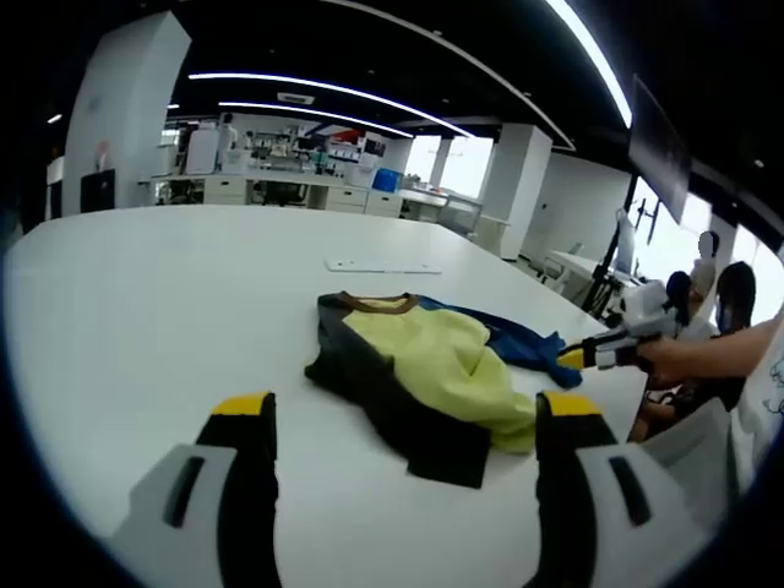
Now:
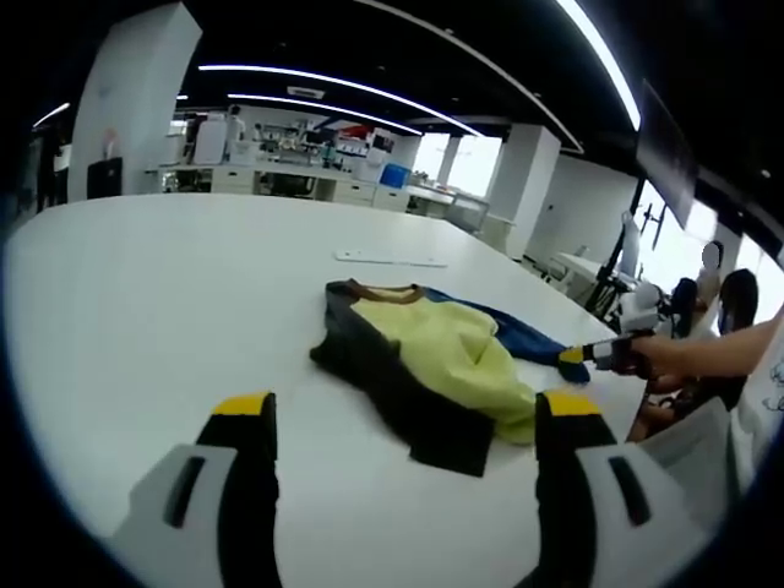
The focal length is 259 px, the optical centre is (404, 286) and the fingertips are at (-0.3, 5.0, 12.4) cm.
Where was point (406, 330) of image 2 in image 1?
[399, 344]
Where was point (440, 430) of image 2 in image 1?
[437, 444]
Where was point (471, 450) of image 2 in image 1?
[469, 463]
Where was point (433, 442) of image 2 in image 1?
[430, 457]
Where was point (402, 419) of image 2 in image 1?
[398, 434]
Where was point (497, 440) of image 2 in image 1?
[495, 450]
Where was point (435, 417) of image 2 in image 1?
[431, 431]
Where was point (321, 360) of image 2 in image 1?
[316, 378]
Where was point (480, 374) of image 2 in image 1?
[475, 386]
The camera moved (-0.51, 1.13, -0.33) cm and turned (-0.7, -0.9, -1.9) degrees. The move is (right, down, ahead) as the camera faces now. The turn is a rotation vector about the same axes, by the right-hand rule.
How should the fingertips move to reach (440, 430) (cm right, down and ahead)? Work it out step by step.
Same point in image 1: (437, 444)
Lens distortion: too large to triangulate
Depth by eye ~ 21.6 cm
Right of the camera ~ 3.4 cm
Down from the camera ~ 13.6 cm
Offset = (right, down, depth) - fingertips = (3.4, 13.6, 21.6) - (-0.3, 5.0, 12.4) = (3.7, 8.6, 9.2) cm
Would closing now pinch that exact spot? no
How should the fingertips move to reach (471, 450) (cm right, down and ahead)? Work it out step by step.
Same point in image 1: (469, 463)
Lens distortion: too large to triangulate
Depth by eye ~ 20.7 cm
Right of the camera ~ 6.6 cm
Down from the camera ~ 15.8 cm
Offset = (right, down, depth) - fingertips = (6.6, 15.8, 20.7) - (-0.3, 5.0, 12.4) = (6.9, 10.8, 8.3) cm
Would closing now pinch that exact spot? no
